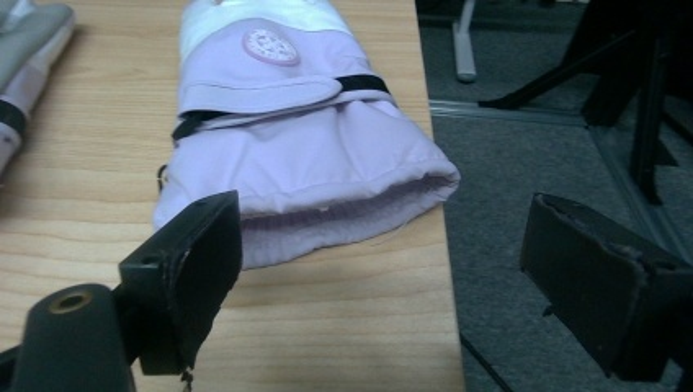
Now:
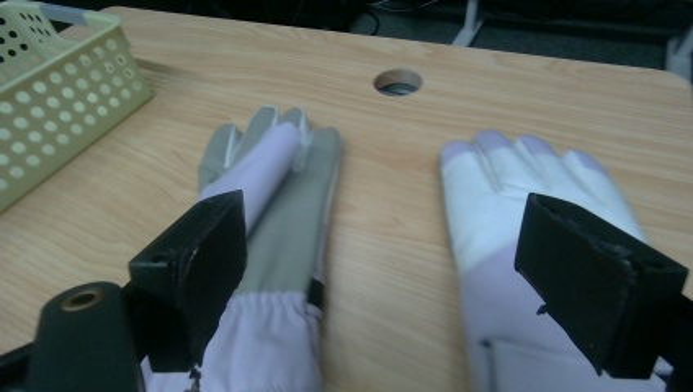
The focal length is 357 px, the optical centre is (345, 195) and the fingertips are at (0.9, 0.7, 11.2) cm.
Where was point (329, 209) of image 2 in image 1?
[48, 63]
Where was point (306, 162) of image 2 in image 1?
[17, 25]
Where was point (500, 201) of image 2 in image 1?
[219, 7]
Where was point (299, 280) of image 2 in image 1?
out of view
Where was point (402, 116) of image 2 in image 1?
[157, 5]
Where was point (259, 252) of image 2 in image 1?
out of view
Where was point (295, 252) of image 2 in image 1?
out of view
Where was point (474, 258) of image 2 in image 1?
[190, 51]
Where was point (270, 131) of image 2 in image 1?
out of view
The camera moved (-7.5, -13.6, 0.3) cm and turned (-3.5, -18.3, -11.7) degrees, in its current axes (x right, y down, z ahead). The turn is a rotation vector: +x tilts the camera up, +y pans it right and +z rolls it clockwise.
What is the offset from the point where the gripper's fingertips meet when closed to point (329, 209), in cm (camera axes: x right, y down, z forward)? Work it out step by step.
Same point in image 1: (48, 63)
Lens distortion: small
With the camera's turn undone = (48, 63) rotated by (3.5, 18.3, 11.7) degrees = (227, 23)
Disparity in y = 23 − 209 = -186 px
Pixels from centre = 23 − 195 = -172 px
Depth = (focal length × move down − pixels from centre × move ahead) ÷ disparity = (357 × (-13.6) − (-172) × 0.3) ÷ (-186) = (-4855.2 − (-51.6)) ÷ (-186) = -4803.6 ÷ (-186) = 25.8 cm
Right of the camera = (x − centre x) × depth ÷ focal length = (329 − 345) × 25.8 ÷ 357 = -1.2 cm
Down from the camera = (y − centre y) × depth ÷ focal length = (209 − 195) × 25.8 ÷ 357 = 1.0 cm
From the fingertips = (right, down, depth) − fingertips = (-1.2, 1.0, 25.8) − (0.9, 0.7, 11.2) = (-2.1, 0.3, 14.6) cm
Between the fingers? no
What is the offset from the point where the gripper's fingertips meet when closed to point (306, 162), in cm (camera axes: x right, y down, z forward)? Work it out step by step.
Same point in image 1: (17, 25)
Lens distortion: small
With the camera's turn undone = (17, 25) rotated by (3.5, 18.3, 11.7) degrees = (211, -11)
Disparity in y = -11 − 162 = -173 px
Pixels from centre = -11 − 195 = -206 px
Depth = (focal length × move down − pixels from centre × move ahead) ÷ disparity = (357 × (-13.6) − (-206) × 0.3) ÷ (-173) = (-4855.2 − (-61.8)) ÷ (-173) = -4793.4 ÷ (-173) = 27.7 cm
Right of the camera = (x − centre x) × depth ÷ focal length = (306 − 345) × 27.7 ÷ 357 = -3.0 cm
Down from the camera = (y − centre y) × depth ÷ focal length = (162 − 195) × 27.7 ÷ 357 = -2.6 cm
From the fingertips = (right, down, depth) − fingertips = (-3.0, -2.6, 27.7) − (0.9, 0.7, 11.2) = (-3.9, -3.3, 16.5) cm
Between the fingers? no
